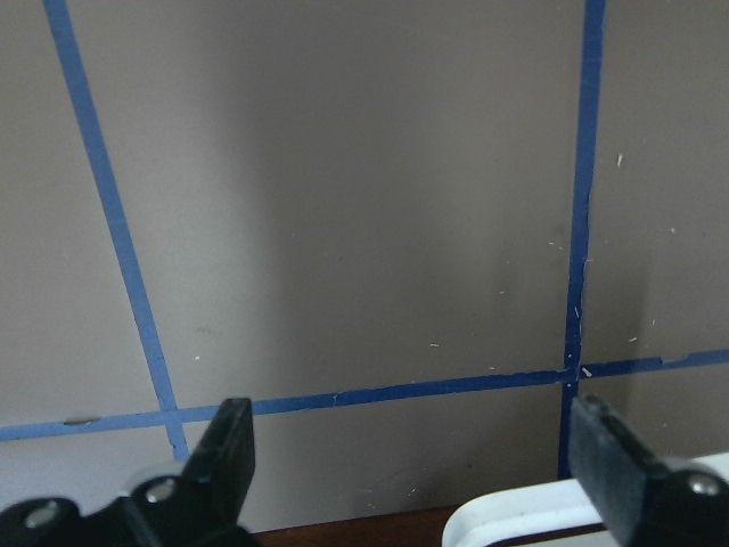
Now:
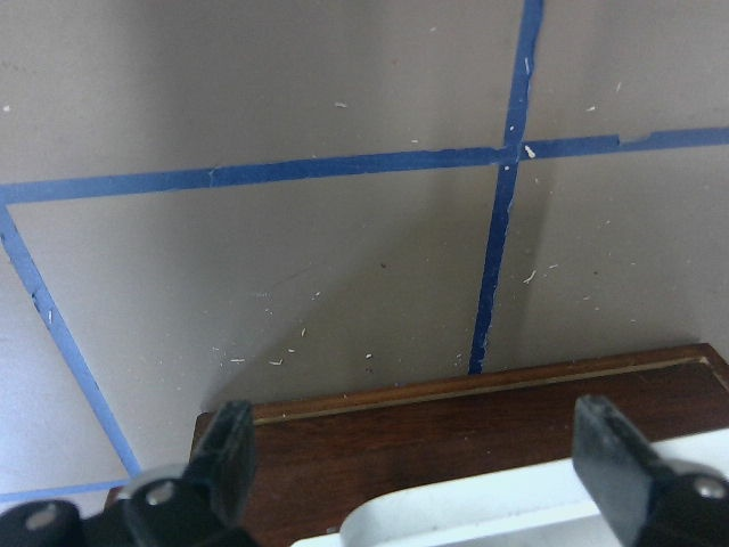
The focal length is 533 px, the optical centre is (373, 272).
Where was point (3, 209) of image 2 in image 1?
[180, 426]
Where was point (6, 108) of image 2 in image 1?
[197, 357]
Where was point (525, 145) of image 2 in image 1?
[582, 367]
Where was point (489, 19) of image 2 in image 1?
[544, 284]
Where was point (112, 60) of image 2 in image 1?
[273, 324]
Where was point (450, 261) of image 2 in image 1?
[527, 461]
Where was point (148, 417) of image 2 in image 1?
out of view
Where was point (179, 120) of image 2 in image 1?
[315, 360]
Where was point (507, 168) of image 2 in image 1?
[569, 385]
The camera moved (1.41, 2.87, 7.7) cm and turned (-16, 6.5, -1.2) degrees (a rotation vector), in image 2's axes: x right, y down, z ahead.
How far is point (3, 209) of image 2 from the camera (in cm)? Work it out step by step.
Match in image 1: (180, 426)
Lens distortion: small
Without the rotation = (180, 426) rotated by (16, -6.5, 1.2) degrees = (116, 272)
Parallax in x = 116 - 3 = 113 px
Pixels from centre = 116 - 373 = -257 px
Depth = (focal length * move right - pixels from centre * move ahead) / parallax = (533 * 1.41 - (-257) * 7.7) / 113 = (751.53 - (-1978.9)) / 113 = 2730.43 / 113 = 24.2 cm
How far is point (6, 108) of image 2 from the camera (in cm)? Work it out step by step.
Match in image 1: (197, 357)
Lens distortion: small
Without the rotation = (197, 357) rotated by (16, -6.5, 1.2) degrees = (127, 203)
Parallax in x = 127 - 6 = 121 px
Pixels from centre = 127 - 373 = -246 px
Depth = (focal length * move right - pixels from centre * move ahead) / parallax = (533 * 1.41 - (-246) * 7.7) / 121 = (751.53 - (-1894.2)) / 121 = 2645.73 / 121 = 21.9 cm
